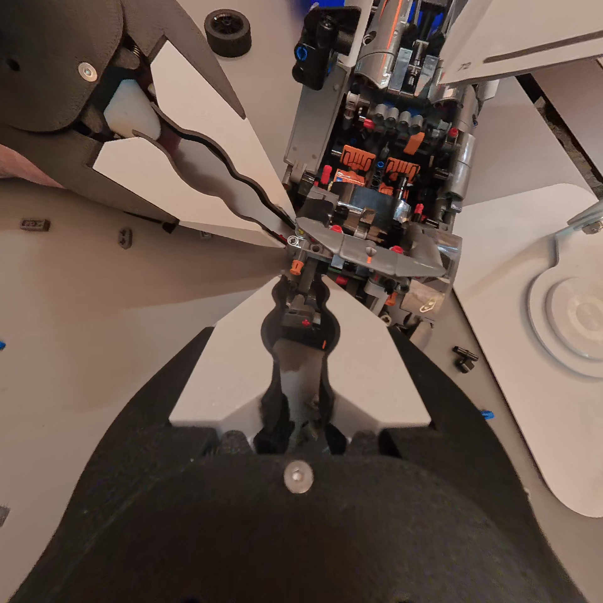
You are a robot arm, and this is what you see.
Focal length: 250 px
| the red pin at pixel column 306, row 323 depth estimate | 14.3 cm |
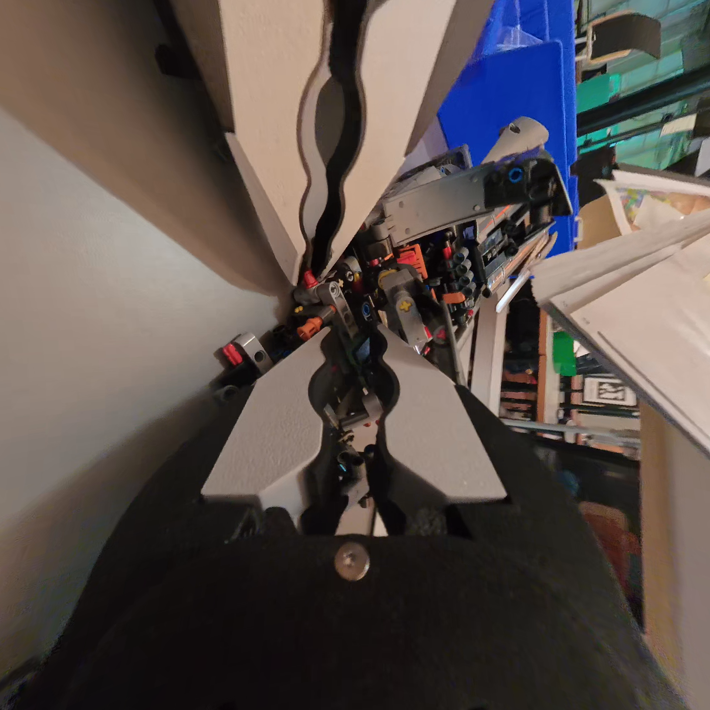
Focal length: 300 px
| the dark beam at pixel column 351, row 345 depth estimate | 14.9 cm |
